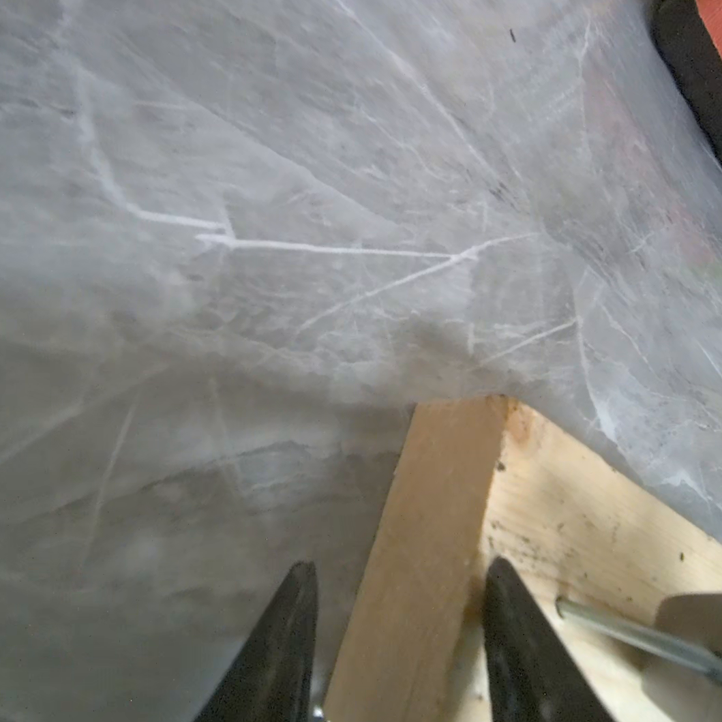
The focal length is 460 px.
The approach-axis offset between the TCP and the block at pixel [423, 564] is 1 cm.
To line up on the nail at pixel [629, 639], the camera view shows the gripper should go down.
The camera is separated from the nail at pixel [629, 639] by 10 cm.
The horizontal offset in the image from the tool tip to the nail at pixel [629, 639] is 5 cm to the right.
